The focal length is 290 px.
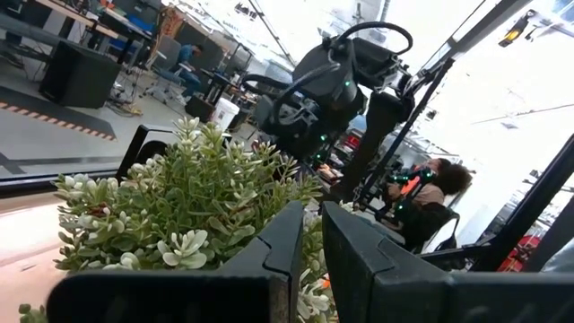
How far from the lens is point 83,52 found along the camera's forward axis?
3129 mm

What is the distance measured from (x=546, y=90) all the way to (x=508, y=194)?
120.3 cm

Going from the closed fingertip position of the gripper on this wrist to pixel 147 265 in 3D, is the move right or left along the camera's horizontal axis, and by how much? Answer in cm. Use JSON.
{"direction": "left", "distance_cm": 6.9}

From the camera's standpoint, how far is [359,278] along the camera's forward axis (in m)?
0.071

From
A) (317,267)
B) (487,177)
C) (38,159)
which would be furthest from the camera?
(487,177)

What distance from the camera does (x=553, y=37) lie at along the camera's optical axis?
258.0 centimetres

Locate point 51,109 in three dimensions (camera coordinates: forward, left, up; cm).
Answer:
(301.3, 249.0, 57.7)

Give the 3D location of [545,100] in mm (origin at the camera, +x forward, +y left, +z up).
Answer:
(3201, -2861, 713)

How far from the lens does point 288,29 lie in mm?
4416

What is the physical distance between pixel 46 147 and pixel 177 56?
2611mm

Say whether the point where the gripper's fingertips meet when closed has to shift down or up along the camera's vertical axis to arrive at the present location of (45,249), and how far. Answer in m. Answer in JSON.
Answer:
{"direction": "down", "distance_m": 0.071}

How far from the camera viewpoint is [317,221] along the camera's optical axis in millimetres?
171

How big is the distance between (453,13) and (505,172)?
6.548 ft

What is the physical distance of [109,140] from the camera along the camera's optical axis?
3.124 m

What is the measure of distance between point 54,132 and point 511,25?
4.379 meters

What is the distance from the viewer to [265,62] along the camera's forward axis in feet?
15.190

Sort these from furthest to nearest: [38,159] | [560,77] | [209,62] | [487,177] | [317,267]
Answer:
1. [209,62]
2. [487,177]
3. [560,77]
4. [38,159]
5. [317,267]

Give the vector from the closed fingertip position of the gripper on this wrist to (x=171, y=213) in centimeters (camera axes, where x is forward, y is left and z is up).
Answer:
(2.9, 6.6, -0.5)

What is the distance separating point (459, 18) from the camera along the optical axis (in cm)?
302.0

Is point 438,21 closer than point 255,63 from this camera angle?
Yes

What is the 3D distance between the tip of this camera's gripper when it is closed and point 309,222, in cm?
6.1

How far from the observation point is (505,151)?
11.868 feet

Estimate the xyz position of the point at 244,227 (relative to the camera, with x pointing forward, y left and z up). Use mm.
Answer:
(135, 21, -29)

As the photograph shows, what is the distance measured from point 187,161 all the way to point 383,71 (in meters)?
0.304

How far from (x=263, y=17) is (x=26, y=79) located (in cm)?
310.7

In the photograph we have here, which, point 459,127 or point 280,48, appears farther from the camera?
point 280,48

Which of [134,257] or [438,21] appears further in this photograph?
[438,21]
